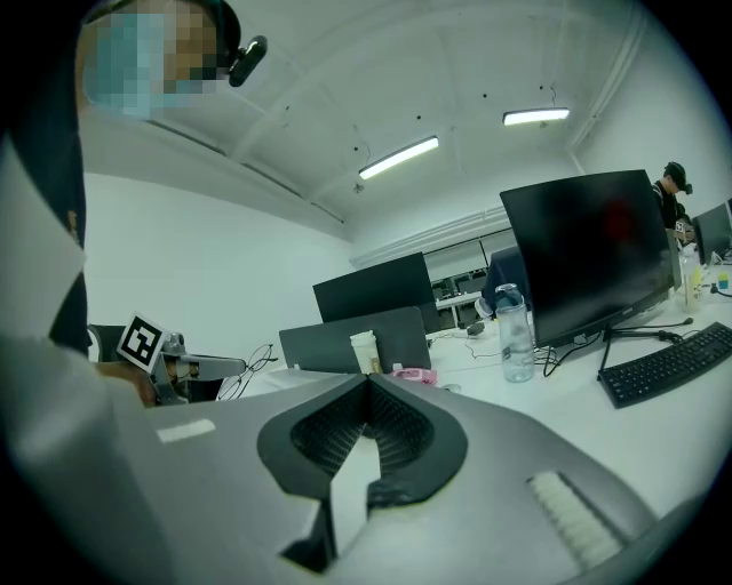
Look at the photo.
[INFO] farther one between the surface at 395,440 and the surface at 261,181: The surface at 261,181.
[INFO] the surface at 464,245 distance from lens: 3.2 m.
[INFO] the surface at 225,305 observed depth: 1.4 m.
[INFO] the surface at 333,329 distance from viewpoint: 0.7 m.
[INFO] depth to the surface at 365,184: 3.1 m.
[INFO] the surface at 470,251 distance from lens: 3.2 m.
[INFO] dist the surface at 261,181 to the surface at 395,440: 3.1 m.
